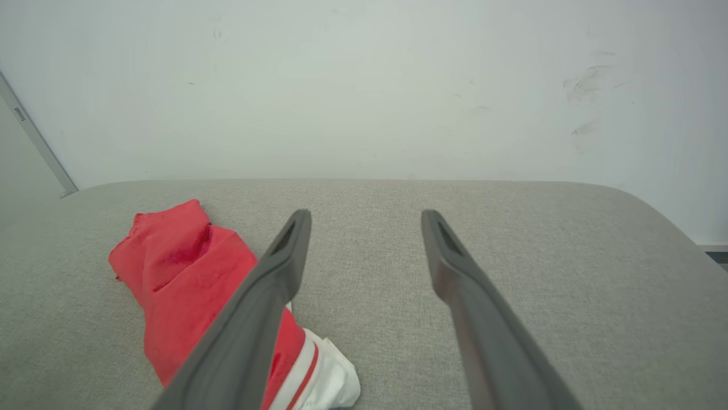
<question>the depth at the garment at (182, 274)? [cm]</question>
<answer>23.8 cm</answer>
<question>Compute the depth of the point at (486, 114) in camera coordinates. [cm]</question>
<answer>57.7 cm</answer>
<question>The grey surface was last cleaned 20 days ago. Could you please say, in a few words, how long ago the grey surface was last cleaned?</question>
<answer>20 days ago</answer>
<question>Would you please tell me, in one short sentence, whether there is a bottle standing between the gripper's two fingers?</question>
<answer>No, there is no bottle between the fingers.</answer>
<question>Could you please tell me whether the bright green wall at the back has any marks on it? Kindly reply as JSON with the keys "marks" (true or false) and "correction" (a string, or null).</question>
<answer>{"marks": true, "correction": "The wall is white, not bright green."}</answer>
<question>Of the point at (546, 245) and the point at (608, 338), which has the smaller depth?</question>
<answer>the point at (608, 338)</answer>
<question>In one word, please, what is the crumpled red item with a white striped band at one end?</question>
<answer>Garment</answer>
